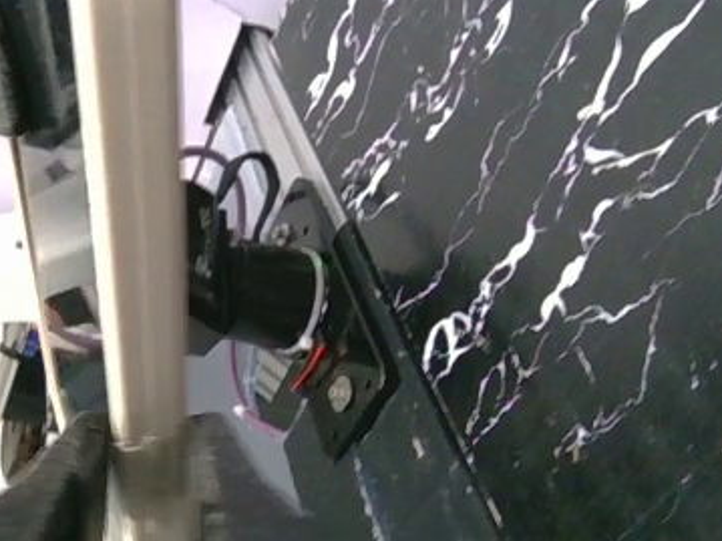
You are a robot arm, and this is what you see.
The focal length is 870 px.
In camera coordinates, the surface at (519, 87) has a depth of four hundred sixteen millimetres.
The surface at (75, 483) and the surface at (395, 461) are three hundred fifty-three millimetres apart.
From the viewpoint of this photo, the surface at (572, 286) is three hundred sixty millimetres away.
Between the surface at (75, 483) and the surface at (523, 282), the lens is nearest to the surface at (75, 483).
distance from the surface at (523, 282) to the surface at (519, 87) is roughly ninety-two millimetres
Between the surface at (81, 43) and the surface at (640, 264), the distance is two hundred seventy-six millimetres.
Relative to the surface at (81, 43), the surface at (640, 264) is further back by two hundred forty-five millimetres.
